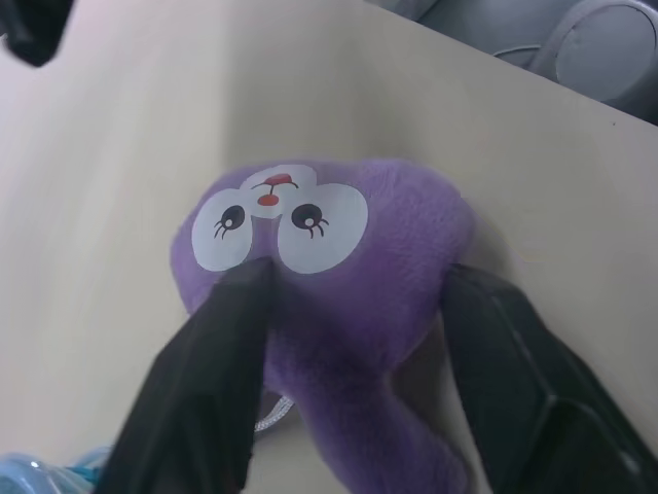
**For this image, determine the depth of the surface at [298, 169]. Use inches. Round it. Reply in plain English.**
The camera sees the surface at [298, 169] at a depth of 5 in.

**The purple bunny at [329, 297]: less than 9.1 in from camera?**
yep

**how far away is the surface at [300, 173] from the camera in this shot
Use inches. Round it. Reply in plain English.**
The estimated depth of the surface at [300, 173] from the camera is 5 in.

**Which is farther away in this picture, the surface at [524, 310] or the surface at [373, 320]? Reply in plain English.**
Depth comparison of the surface at [524, 310] and the surface at [373, 320]: the farther is the surface at [373, 320].

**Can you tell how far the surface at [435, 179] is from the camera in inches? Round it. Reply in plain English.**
The distance from the camera to the surface at [435, 179] is 4 in.

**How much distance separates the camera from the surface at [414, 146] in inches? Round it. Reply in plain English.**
By my estimate, the surface at [414, 146] is 7 in from the camera.

